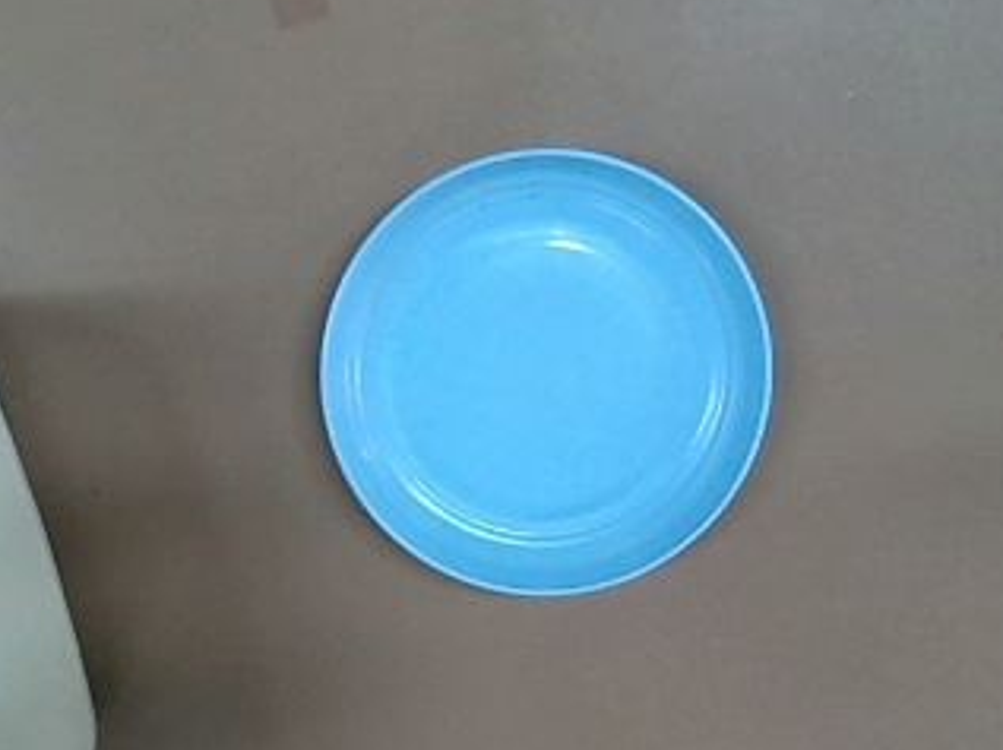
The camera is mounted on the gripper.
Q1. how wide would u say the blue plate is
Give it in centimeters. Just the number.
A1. 20.1

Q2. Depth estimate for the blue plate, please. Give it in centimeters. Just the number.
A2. 55.3

